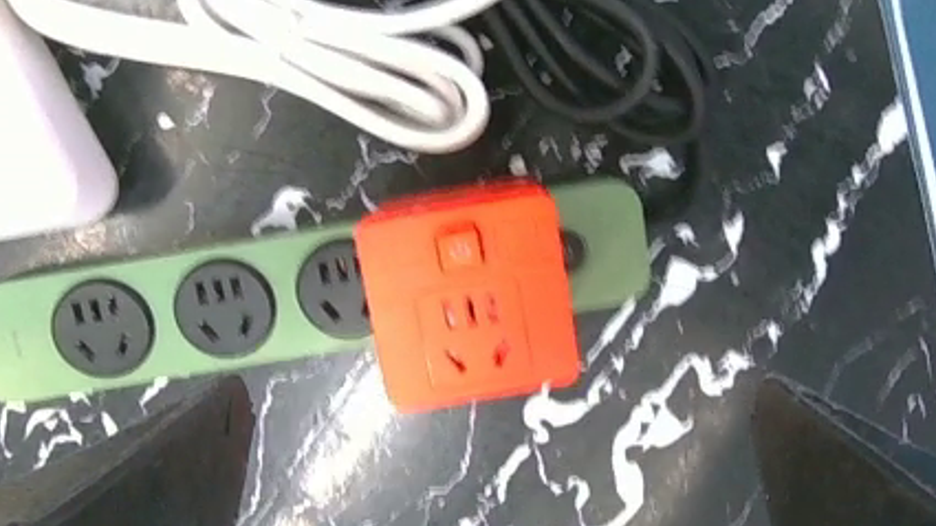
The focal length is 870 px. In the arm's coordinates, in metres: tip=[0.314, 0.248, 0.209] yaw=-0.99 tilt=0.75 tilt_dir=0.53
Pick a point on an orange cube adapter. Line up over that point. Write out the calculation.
Orange cube adapter: pixel (465, 263)
Spot straight below the gripper: (487, 305)
Gap right in the image ≈ -0.007 m
Gap up in the image ≈ 0.013 m
Image right, in the arm's axes = (cos(yaw), sin(yaw)) = (cos(-0.99), sin(-0.99)) = (0.549, -0.836)
Image up, in the arm's axes = (-sin(yaw), cos(yaw)) = (0.836, 0.549)
Move = gap right × image right + gap up × image up = -0.007 × (0.549, -0.836) + 0.013 × (0.836, 0.549) = (0.007, 0.013) m
Target = tip + move = (0.314, 0.248) + (0.007, 0.013) = (0.321, 0.261) m
Length of the move = √(0.007² + 0.013²) = 0.015 m
Lined up to begin with (within 0.02 m)? 0.015 < 0.02, so yes
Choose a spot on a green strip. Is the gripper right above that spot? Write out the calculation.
Green strip: pixel (9, 315)
Spot straight below the gripper: (487, 305)
Gap right in the image ≈ -0.172 m
Gap up in the image ≈ -0.010 m
Image right, in the arm's axes = (cos(yaw), sin(yaw)) = (cos(-0.99), sin(-0.99)) = (0.549, -0.836)
Image up, in the arm's axes = (-sin(yaw), cos(yaw)) = (0.836, 0.549)
Move = gap right × image right + gap up × image up = -0.172 × (0.549, -0.836) + (-0.010) × (0.836, 0.549) = (-0.103, 0.138) m
Target = tip + move = (0.314, 0.248) + (-0.103, 0.138) = (0.211, 0.386) m
Length of the move = √((-0.103)² + 0.138²) = 0.172 m
Lined up (within 0.02 m)? 0.172 ≥ 0.02, so no
